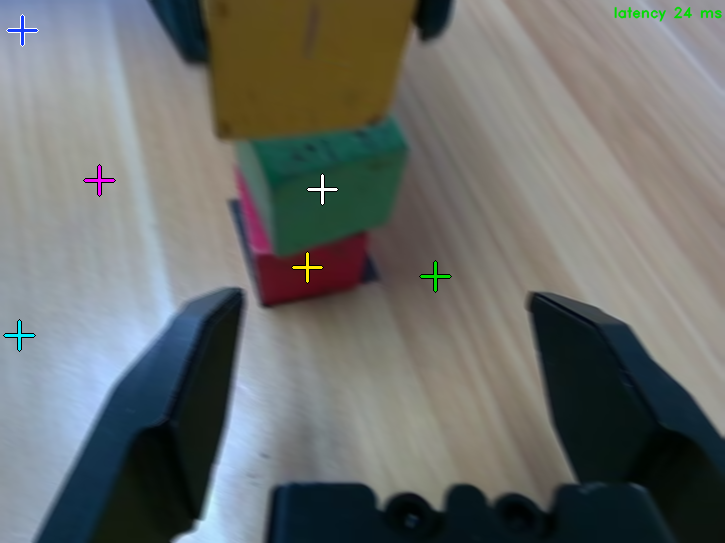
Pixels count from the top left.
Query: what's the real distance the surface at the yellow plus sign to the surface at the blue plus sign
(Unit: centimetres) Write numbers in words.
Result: Twenty-one centimetres.
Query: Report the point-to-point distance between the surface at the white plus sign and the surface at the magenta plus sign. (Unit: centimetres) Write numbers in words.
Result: Thirteen centimetres.
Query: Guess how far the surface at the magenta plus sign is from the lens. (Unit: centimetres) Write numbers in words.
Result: Twenty-one centimetres.
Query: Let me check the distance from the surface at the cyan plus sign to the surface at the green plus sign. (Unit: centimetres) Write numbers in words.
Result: Sixteen centimetres.
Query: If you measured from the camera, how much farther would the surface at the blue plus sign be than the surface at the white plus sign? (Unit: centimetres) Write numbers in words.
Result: Eleven centimetres.
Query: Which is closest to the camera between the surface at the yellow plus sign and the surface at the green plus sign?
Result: The surface at the yellow plus sign.
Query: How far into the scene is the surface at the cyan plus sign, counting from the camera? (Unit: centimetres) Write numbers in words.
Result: Eighteen centimetres.
